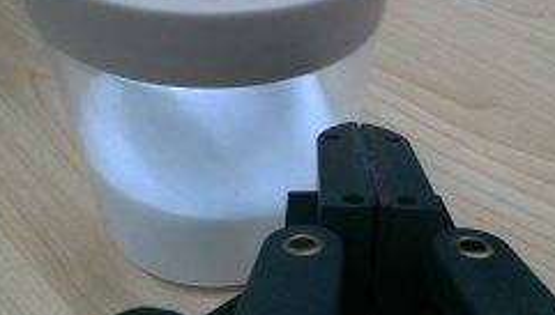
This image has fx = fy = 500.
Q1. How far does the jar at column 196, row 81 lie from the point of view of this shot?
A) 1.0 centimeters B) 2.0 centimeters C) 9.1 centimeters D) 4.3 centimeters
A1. C

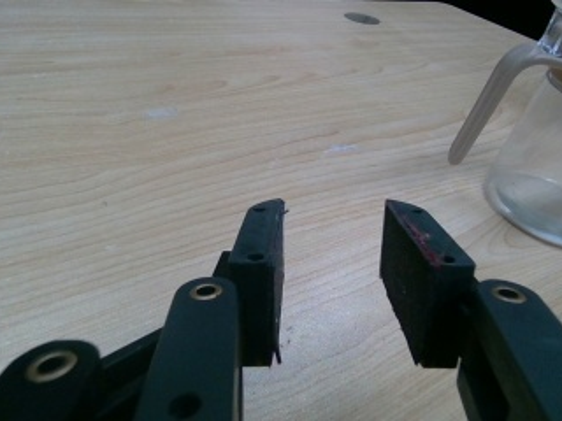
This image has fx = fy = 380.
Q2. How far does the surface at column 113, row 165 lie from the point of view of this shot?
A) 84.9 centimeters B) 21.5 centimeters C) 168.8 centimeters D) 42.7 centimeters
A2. B

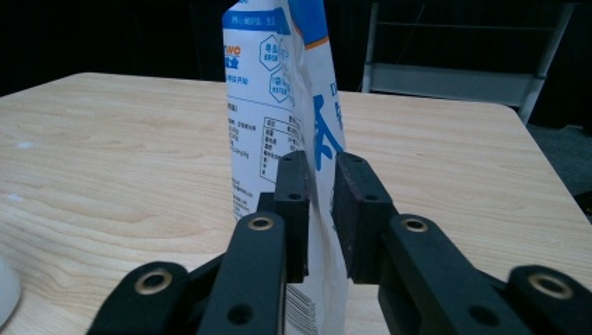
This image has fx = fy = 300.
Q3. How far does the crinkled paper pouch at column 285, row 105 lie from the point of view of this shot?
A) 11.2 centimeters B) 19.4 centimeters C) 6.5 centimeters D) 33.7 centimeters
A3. A

